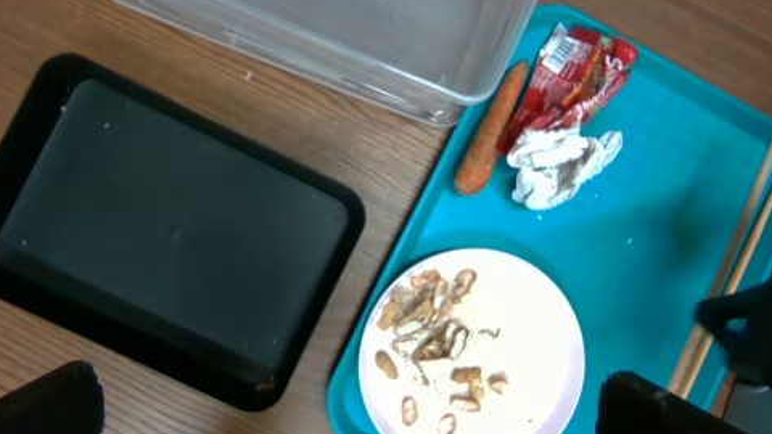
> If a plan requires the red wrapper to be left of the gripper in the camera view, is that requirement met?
No
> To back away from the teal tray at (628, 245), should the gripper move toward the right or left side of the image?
Left
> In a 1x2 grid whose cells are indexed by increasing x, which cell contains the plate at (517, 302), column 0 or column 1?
Column 1
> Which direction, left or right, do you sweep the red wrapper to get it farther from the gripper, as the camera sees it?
Right
